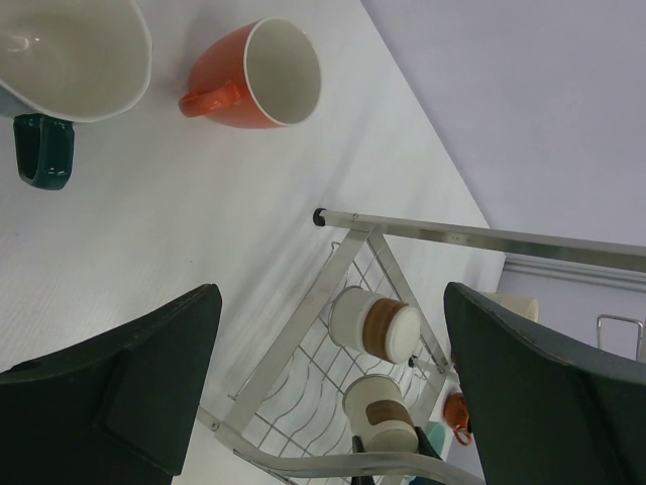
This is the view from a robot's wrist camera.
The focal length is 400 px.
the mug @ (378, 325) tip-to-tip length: 4.0 inches
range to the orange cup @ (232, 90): 11.4 inches
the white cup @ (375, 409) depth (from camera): 17.6 inches
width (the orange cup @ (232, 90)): 3.0 inches
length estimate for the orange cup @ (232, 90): 4.5 inches
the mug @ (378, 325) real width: 2.5 inches
